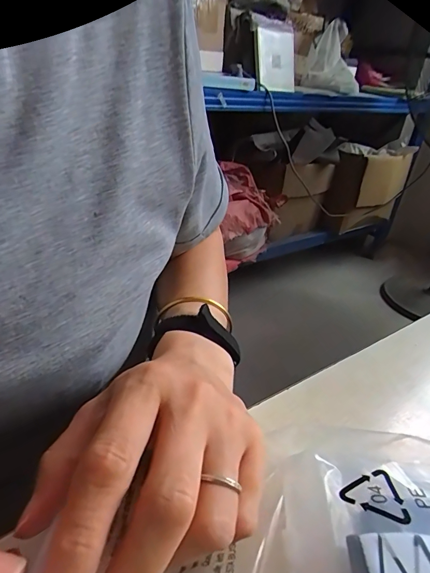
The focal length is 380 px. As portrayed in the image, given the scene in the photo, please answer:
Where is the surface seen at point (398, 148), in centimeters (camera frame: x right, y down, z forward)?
(74.3, -55.8, 153.5)

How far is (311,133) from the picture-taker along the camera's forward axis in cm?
131.1

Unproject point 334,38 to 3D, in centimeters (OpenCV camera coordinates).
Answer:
(42.9, -89.2, 135.9)

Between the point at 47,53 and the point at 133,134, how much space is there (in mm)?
49

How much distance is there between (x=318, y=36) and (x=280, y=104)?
0.265 m

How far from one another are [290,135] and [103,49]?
1.296 metres

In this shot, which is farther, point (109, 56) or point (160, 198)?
point (160, 198)

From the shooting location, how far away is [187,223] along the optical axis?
262 mm

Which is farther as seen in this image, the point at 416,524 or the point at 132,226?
the point at 132,226

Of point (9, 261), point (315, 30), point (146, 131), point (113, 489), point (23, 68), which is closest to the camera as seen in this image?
point (113, 489)

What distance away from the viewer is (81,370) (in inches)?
8.15

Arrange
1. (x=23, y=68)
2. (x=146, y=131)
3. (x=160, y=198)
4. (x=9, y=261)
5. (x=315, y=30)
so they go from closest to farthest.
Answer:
1. (x=23, y=68)
2. (x=9, y=261)
3. (x=146, y=131)
4. (x=160, y=198)
5. (x=315, y=30)

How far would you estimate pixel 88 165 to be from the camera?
182 millimetres

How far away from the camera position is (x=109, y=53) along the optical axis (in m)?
0.175

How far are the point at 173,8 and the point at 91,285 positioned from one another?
14.5cm

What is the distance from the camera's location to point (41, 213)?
0.565ft

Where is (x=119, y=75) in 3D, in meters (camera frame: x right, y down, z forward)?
(-0.045, -0.100, 0.180)

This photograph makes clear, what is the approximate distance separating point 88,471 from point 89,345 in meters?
0.089

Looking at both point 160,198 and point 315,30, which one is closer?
point 160,198

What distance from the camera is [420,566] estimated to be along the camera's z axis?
0.129 meters

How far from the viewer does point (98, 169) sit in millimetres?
184

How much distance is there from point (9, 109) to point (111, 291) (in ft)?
0.319

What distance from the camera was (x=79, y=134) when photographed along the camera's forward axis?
175 millimetres
